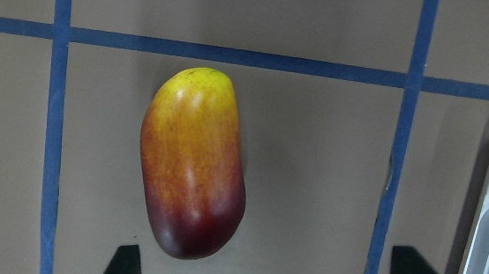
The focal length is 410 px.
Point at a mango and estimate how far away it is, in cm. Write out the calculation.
Position in the image: (190, 136)
Opposite edges: (183, 70), (200, 257)
Span in the image = sqrt((200 - 183)^2 + (257 - 70)^2) = 188 px
Actual span ≈ 11.5 cm
Depth = focal length * actual span / span in the image = 410 * 11.5 / 188 = 25.1 cm
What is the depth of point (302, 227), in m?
0.31
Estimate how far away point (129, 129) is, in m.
0.29
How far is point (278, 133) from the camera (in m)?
0.29
